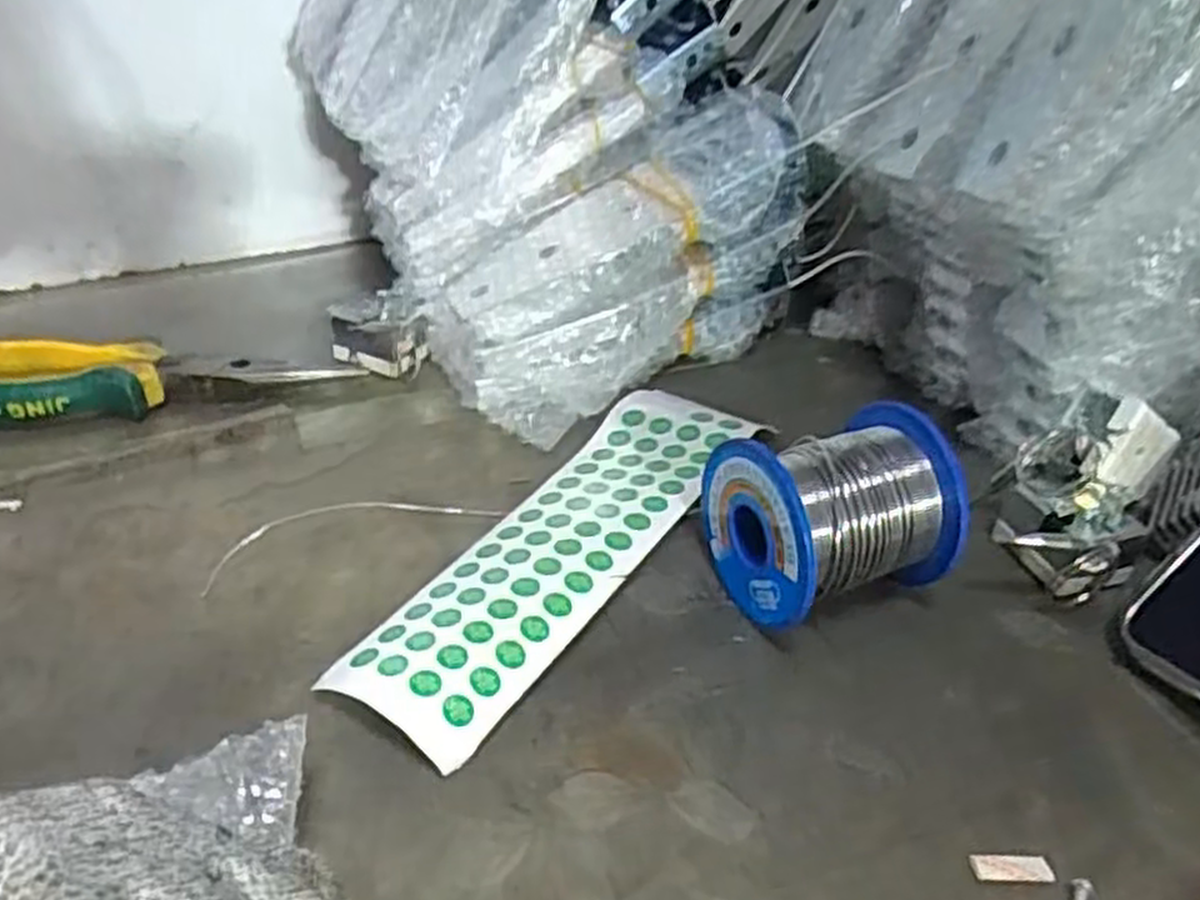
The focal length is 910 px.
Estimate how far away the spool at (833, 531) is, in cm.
31.4
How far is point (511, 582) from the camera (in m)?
0.33
